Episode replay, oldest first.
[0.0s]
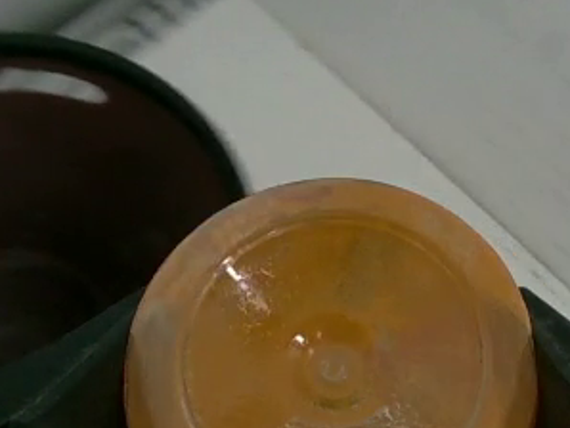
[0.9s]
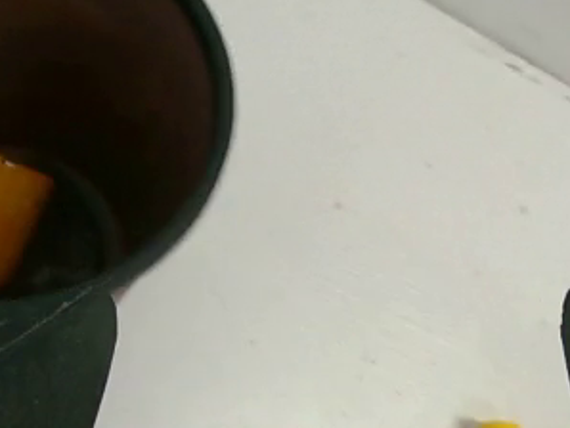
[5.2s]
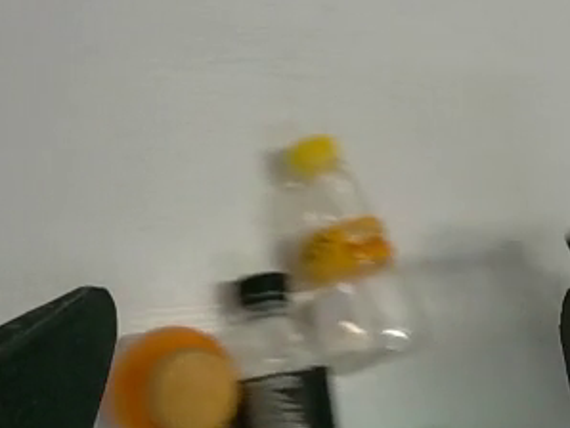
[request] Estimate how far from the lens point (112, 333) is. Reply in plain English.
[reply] Point (112, 333) appears at a camera distance of 157 mm.
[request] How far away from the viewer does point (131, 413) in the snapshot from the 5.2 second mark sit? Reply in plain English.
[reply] Point (131, 413) in the snapshot from the 5.2 second mark has a depth from the camera of 354 mm.
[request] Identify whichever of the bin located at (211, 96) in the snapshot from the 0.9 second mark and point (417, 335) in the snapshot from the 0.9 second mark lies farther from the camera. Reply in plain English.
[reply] Comparing how far the bin located at (211, 96) in the snapshot from the 0.9 second mark and point (417, 335) in the snapshot from the 0.9 second mark are from the camera, the farther is point (417, 335) in the snapshot from the 0.9 second mark.
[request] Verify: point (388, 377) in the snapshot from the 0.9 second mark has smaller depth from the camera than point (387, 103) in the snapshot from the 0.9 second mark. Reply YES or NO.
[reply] YES
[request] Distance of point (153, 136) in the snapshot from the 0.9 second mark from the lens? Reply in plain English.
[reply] The distance from the camera to point (153, 136) in the snapshot from the 0.9 second mark is 425 mm.
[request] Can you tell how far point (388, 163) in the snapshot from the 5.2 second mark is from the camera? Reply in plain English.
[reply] Point (388, 163) in the snapshot from the 5.2 second mark has a depth from the camera of 508 mm.
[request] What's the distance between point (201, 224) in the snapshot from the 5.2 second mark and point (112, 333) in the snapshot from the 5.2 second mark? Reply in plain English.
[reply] Taking depth into account, point (201, 224) in the snapshot from the 5.2 second mark and point (112, 333) in the snapshot from the 5.2 second mark are 304 mm apart.
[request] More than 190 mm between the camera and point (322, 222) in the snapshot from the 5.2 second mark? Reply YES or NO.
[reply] YES
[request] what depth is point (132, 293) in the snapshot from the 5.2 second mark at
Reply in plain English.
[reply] From the lens, point (132, 293) in the snapshot from the 5.2 second mark is about 440 mm away.
